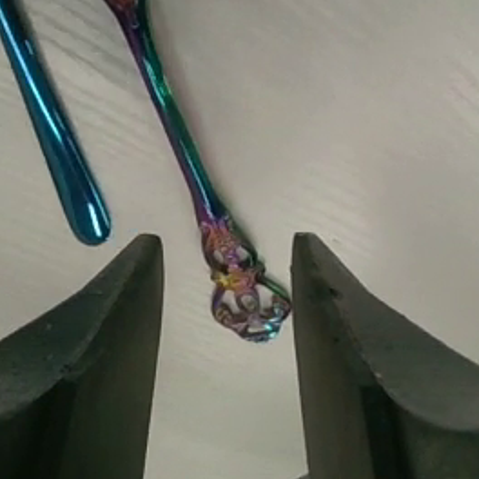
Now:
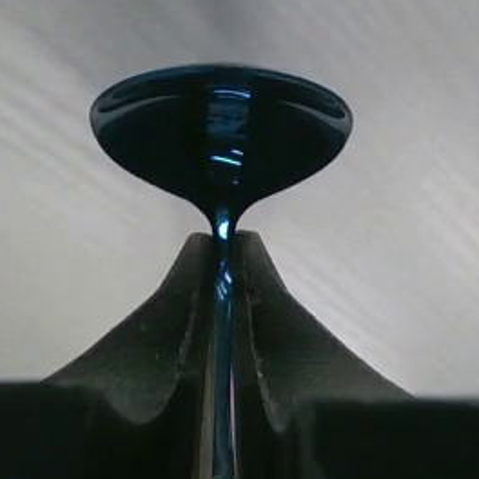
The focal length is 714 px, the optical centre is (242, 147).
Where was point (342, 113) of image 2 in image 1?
moved
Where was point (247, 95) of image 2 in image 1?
moved
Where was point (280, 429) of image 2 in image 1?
on the gripper
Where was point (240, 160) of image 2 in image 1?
moved
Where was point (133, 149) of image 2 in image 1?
moved
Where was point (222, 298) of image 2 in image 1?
on the gripper
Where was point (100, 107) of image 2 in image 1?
moved
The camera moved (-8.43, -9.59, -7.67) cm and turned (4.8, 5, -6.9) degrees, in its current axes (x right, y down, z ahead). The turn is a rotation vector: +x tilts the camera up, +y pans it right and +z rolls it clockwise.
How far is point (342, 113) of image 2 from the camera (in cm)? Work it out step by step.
Same point in image 1: it moved, so can't triangulate
Depth by eye ≈ 12.3 cm
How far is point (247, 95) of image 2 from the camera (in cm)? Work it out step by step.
Same point in image 1: it moved, so can't triangulate
Depth by eye ≈ 11.9 cm
